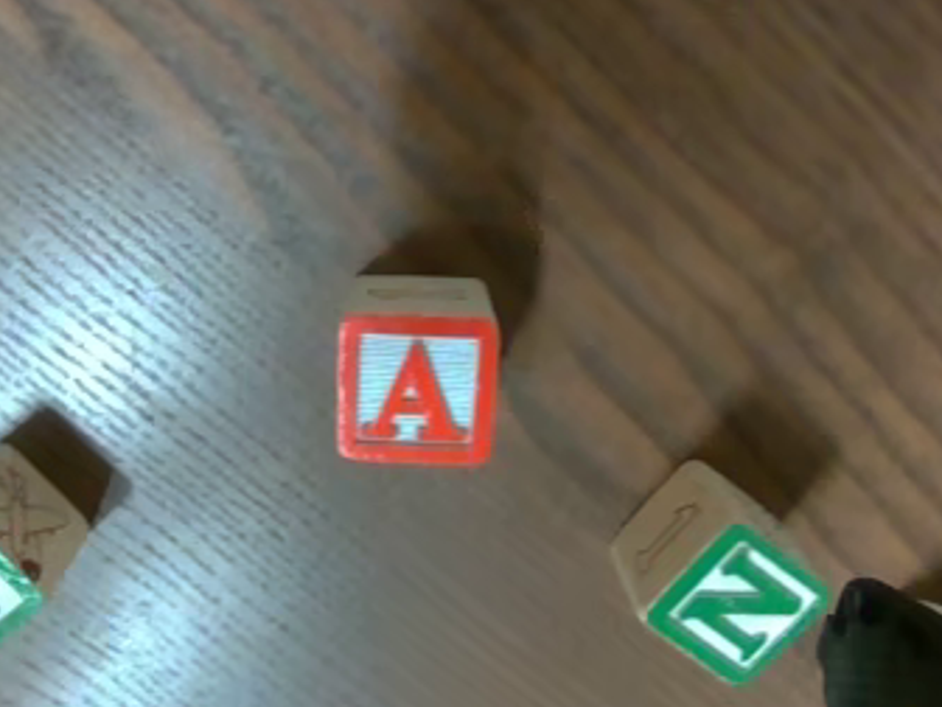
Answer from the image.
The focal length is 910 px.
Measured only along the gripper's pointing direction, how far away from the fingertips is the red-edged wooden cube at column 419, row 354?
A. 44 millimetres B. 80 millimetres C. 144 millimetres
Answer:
B
